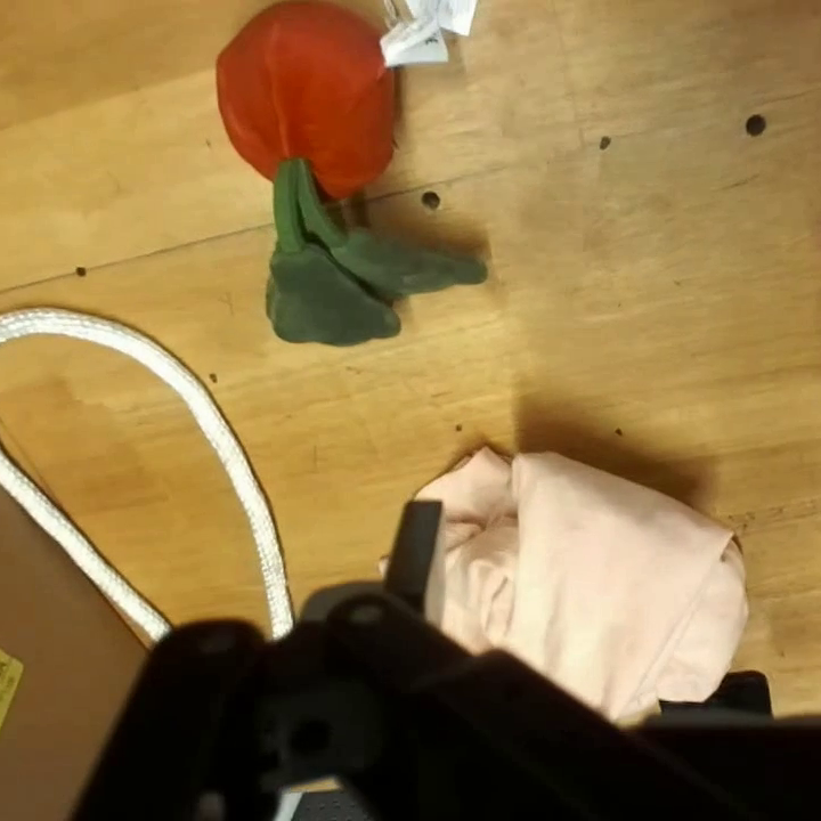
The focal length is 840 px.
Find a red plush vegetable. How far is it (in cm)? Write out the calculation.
Position in the image: (305, 78)
Edges: (218, 99), (393, 99)
Span in the image = 393 - 218 = 175 px
Real span: about 7.1 cm
Depth = focal length * real span / span in the image = 840 * 7.1 / 175 = 34.1 cm
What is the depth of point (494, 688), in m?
0.09
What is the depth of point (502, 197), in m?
0.42
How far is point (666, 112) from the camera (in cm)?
38.9
